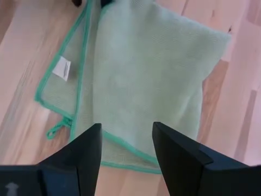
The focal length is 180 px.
1. Looking at the picture, what's the actual width of the small white tag @ (x=62, y=68) (cm)?
2.1 cm
